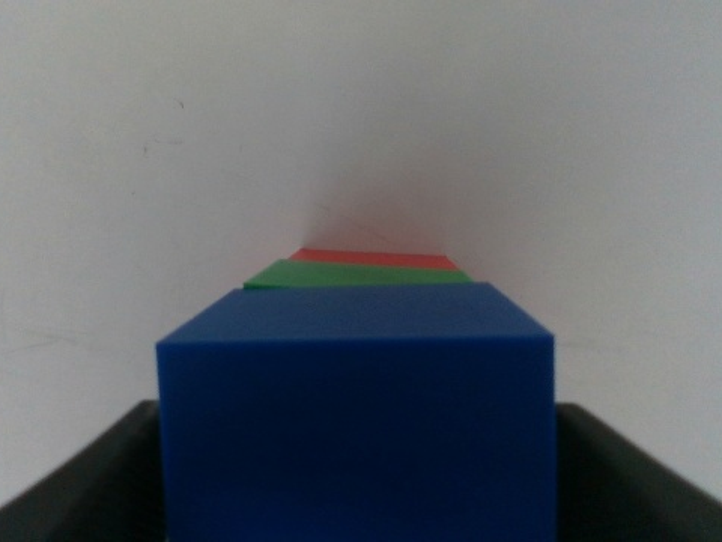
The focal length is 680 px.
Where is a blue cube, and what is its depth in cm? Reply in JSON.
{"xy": [357, 398], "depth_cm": 8.9}
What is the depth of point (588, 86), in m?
0.220
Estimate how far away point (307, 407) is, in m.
0.089
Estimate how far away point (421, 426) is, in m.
0.089
